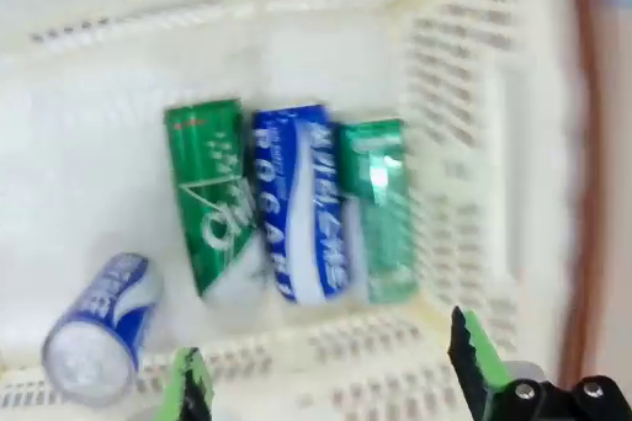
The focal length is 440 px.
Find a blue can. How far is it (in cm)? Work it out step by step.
Pixel: (295, 140)
Endpoints: (289, 108), (311, 305)
Span in pixels = √((311 − 289)² + (305 − 108)²) = 198 px
Physical span ≈ 13.1 cm
Depth = focal length × physical span / span in pixels = 440 × 13.1 / 198 = 29.1 cm
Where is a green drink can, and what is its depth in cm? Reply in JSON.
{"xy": [371, 149], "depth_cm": 29.8}
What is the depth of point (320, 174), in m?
0.281
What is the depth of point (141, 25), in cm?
24.2
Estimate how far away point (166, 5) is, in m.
0.214
